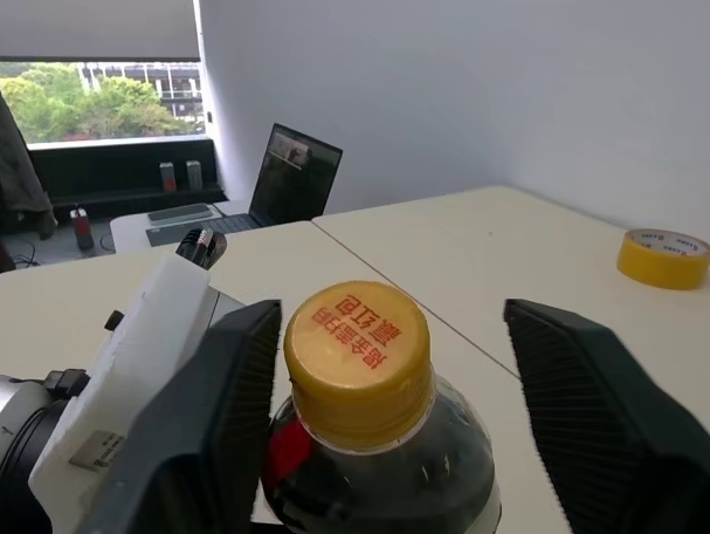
the surface at <620, 281> distance from lens - 0.500 metres.
Euclidean the yellow cap near <355, 347>–the surface at <620, 281> - 0.509 metres.
dist the surface at <78, 410> to the surface at <291, 458> - 0.051 metres.
the yellow cap near <355, 347> distance from viewpoint - 0.080 metres.
